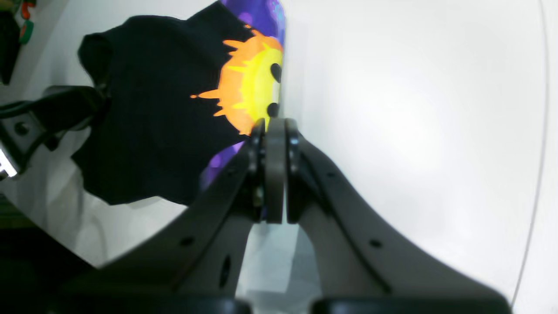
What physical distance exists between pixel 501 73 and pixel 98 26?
0.49 m

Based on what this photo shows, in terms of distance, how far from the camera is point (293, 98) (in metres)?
0.21

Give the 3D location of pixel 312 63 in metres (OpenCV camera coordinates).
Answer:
(0.029, -0.082, 0.210)

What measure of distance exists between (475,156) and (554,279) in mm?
83

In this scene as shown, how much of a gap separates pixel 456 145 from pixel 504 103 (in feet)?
0.13

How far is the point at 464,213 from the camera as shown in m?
0.16

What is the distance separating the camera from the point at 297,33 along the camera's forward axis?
21.8cm

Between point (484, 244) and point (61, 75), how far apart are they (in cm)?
58.7

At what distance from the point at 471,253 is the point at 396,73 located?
13.4cm

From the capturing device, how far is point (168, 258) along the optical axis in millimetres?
53

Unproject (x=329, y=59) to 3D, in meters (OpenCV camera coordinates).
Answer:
(0.043, -0.084, 0.204)

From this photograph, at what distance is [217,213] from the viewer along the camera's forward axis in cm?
6.8

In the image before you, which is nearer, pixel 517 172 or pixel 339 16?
pixel 517 172

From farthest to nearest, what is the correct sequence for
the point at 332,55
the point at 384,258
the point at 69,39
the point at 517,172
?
the point at 69,39, the point at 332,55, the point at 517,172, the point at 384,258

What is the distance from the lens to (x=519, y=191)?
14.7cm

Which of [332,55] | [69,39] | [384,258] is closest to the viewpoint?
[384,258]

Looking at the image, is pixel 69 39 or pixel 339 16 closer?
pixel 339 16

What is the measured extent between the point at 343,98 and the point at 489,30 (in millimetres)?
105

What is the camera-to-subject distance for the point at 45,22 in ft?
1.45

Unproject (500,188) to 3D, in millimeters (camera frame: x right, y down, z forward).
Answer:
(141, 20, 151)

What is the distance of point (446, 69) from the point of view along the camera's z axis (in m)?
0.17

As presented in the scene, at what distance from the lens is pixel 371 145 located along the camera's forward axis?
18.5 centimetres
